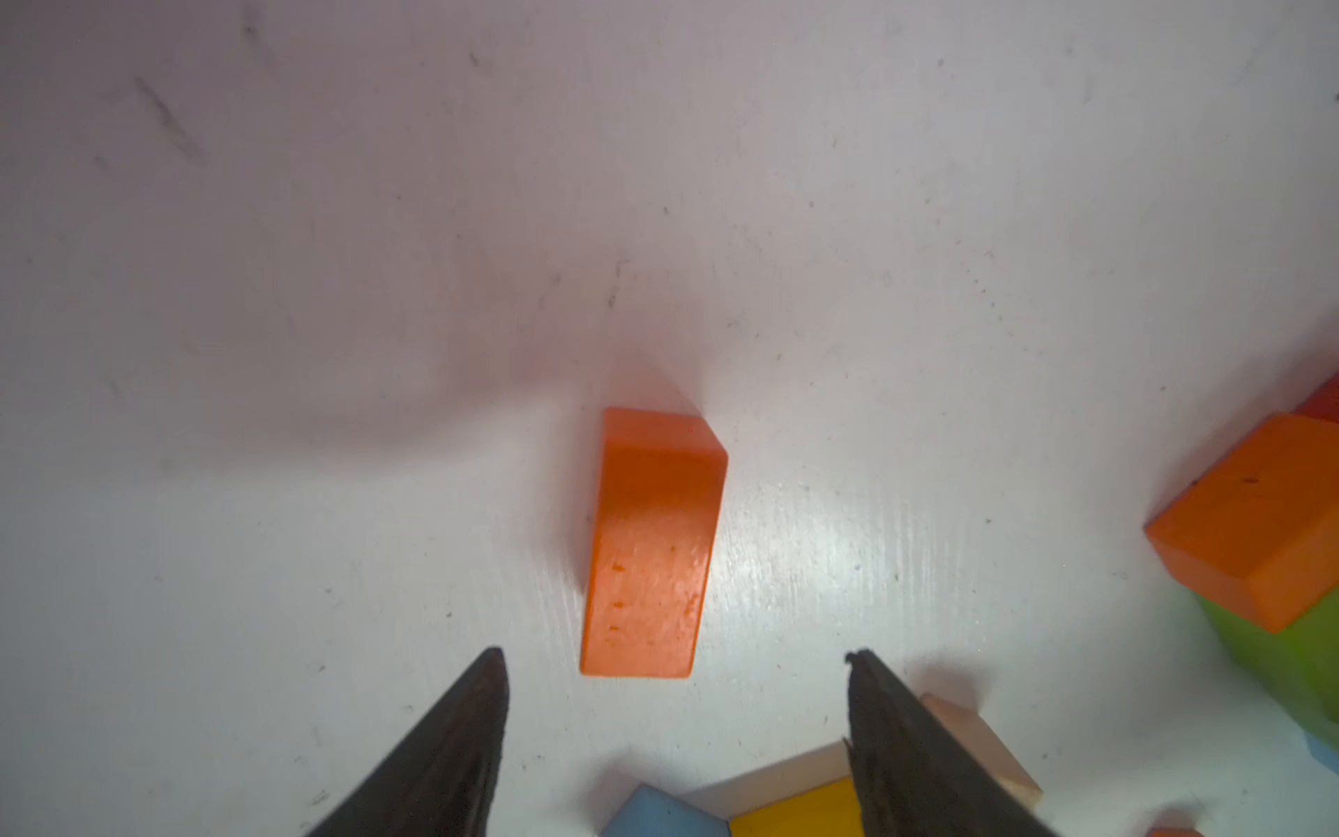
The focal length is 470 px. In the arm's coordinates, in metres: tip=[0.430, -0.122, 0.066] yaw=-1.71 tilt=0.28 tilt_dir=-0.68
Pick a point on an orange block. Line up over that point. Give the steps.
Orange block: pixel (653, 549)
Spot straight below the gripper: (657, 598)
Error right in the picture ≈ -0.001 m
Error up in the picture ≈ 0.013 m
Picture right, in the arm's axes = (cos(yaw), sin(yaw)) = (cos(-1.71), sin(-1.71)) = (-0.139, -0.990)
Picture up, in the arm's axes = (-sin(yaw), cos(yaw)) = (0.990, -0.139)
Move = error right × picture right + error up × picture up = -0.001 × (-0.139, -0.990) + 0.013 × (0.990, -0.139) = (0.013, -0.001) m
Goal = tip + move = (0.430, -0.122) + (0.013, -0.001) = (0.443, -0.123) m
Distance to move = √(0.013² + (-0.001)²) = 0.013 m
Lined up before the move (within 0.02 m)? 0.013 < 0.02, so yes
